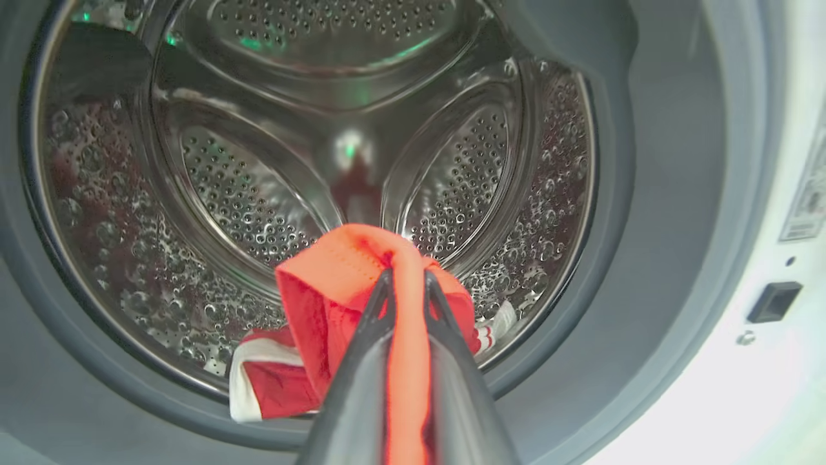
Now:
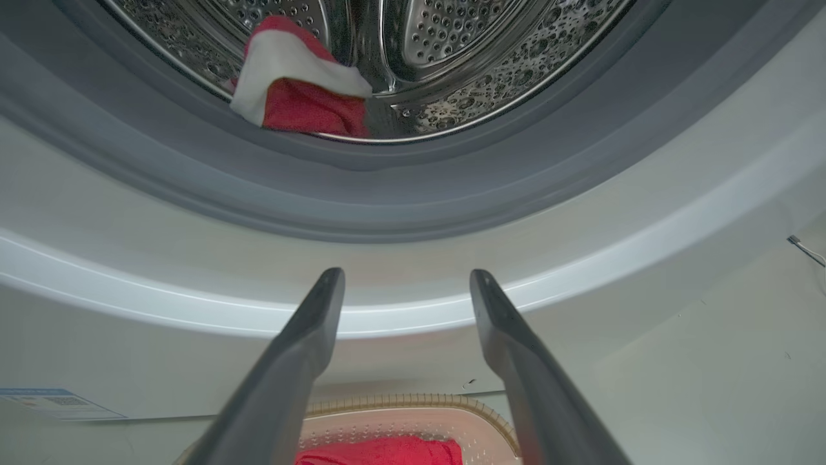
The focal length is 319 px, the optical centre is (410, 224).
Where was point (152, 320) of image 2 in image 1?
out of view
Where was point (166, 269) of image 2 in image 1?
out of view
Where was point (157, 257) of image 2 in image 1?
out of view
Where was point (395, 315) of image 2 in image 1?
out of view
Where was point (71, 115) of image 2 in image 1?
out of view
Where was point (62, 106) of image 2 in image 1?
out of view
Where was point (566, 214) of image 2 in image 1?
out of view
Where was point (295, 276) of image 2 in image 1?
out of view
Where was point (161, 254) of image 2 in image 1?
out of view
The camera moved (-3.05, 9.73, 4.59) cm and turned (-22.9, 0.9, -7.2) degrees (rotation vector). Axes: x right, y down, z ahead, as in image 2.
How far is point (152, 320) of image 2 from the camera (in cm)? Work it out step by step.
Same point in image 1: out of view, so can't triangulate
Depth ≈ 16.8 cm
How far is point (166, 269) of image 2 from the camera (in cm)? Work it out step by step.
Same point in image 1: out of view, so can't triangulate
Depth ≈ 16.6 cm
